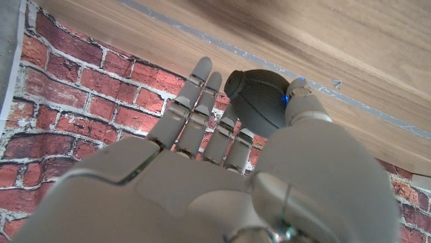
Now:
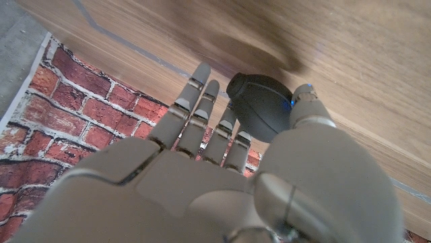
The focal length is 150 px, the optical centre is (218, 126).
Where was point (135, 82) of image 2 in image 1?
[127, 45]
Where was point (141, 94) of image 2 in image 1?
[135, 59]
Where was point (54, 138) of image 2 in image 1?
[60, 112]
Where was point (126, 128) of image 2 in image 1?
[127, 96]
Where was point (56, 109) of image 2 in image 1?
[54, 82]
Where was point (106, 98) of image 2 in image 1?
[100, 67]
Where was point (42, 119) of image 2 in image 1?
[44, 92]
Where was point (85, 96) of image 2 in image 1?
[80, 66]
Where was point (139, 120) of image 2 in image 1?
[139, 87]
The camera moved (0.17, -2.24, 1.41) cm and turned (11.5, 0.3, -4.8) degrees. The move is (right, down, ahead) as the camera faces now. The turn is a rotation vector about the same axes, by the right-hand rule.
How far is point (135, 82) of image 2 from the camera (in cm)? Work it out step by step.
Same point in image 1: (127, 45)
Lens distortion: small, but non-square pixels can throw off triangulation
Depth ≈ 42.1 cm
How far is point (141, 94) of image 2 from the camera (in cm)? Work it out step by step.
Same point in image 1: (135, 59)
Lens distortion: small, but non-square pixels can throw off triangulation
Depth ≈ 52.2 cm
